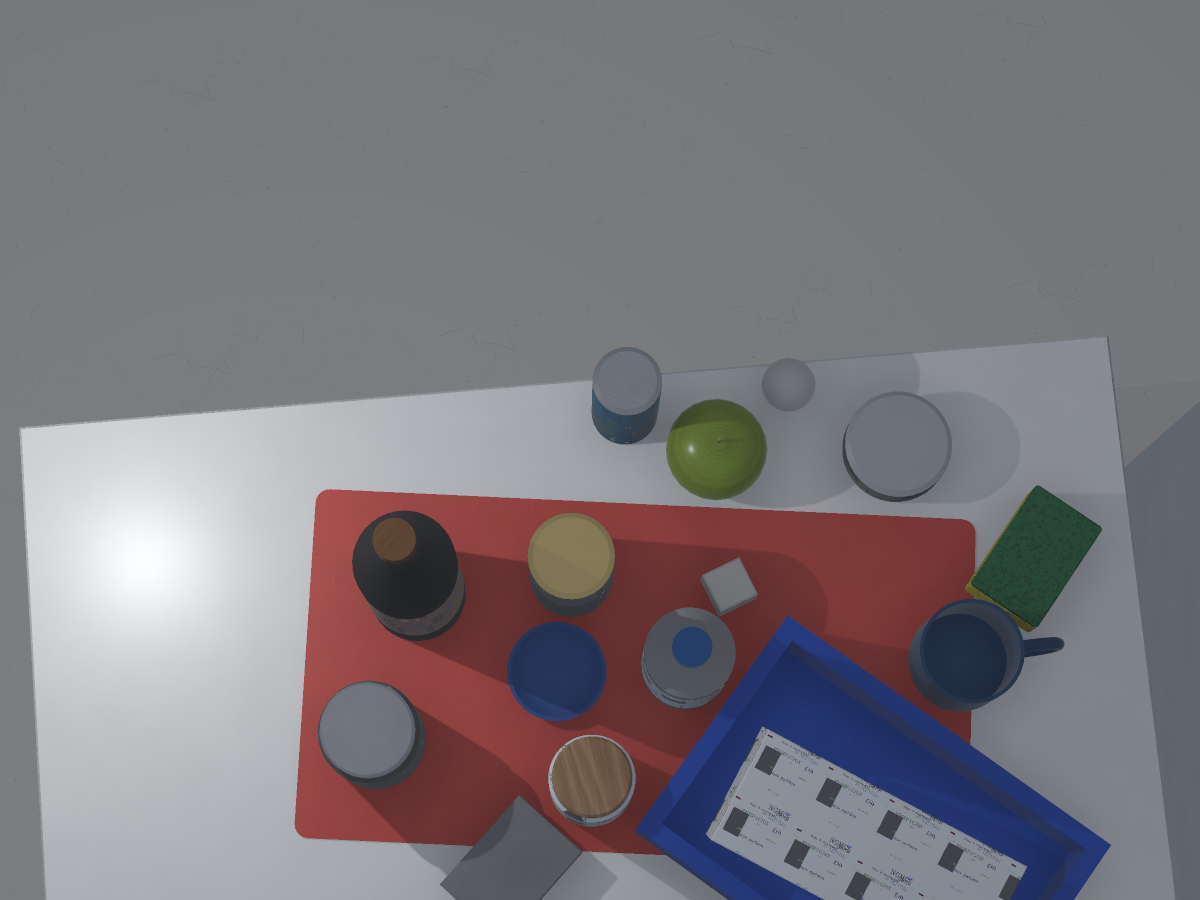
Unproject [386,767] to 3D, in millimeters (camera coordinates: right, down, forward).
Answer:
(-160, 238, 2109)

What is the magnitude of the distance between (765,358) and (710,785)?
1086mm

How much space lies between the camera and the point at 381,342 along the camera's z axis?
10.599 ft

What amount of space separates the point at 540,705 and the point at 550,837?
106 mm

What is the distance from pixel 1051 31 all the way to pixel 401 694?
1509mm

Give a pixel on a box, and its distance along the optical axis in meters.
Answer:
(849,834), 2.109 meters

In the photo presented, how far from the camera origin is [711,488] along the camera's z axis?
220.4 cm

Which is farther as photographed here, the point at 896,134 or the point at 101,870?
the point at 896,134

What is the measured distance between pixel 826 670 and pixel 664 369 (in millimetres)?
1078

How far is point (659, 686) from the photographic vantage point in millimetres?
2130

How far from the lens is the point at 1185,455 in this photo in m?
2.77

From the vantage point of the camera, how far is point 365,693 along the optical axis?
83.42 inches

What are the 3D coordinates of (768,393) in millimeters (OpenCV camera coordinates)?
(134, -45, 2243)

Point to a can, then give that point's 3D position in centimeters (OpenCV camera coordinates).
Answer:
(897, 446), at (23.6, -0.3, 223.2)

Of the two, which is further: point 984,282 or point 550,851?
point 984,282

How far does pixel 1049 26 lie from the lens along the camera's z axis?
10.838 ft

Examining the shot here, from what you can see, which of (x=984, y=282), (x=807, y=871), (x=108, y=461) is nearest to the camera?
(x=807, y=871)

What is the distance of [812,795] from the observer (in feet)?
6.92

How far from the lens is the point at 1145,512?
116.99 inches
